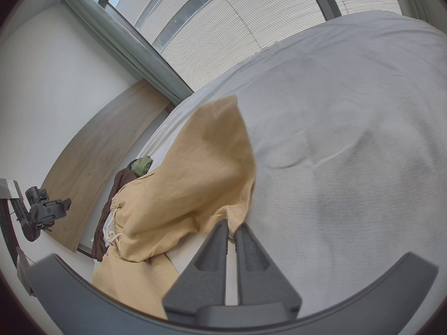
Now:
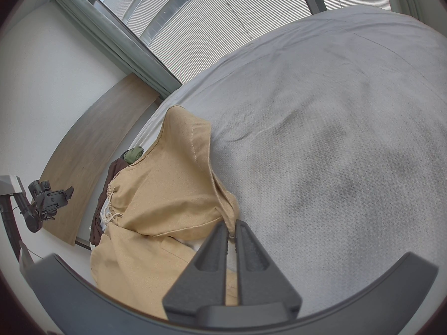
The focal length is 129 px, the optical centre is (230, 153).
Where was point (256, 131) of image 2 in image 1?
[318, 155]
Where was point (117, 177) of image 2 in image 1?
[122, 191]
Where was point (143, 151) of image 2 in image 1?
[152, 162]
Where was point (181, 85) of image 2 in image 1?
[193, 92]
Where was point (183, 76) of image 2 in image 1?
[194, 85]
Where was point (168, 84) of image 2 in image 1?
[180, 91]
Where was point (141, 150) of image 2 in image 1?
[150, 161]
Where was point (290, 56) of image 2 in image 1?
[326, 61]
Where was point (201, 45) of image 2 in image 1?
[214, 52]
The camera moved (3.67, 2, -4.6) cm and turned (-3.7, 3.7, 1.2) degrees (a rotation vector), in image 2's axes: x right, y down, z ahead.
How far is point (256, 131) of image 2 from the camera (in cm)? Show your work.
In image 1: (318, 155)
Lens distortion: too large to triangulate
Depth by eye ≈ 14.6 cm
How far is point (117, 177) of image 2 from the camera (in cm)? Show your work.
In image 1: (122, 191)
Lens distortion: too large to triangulate
Depth by eye ≈ 32.4 cm
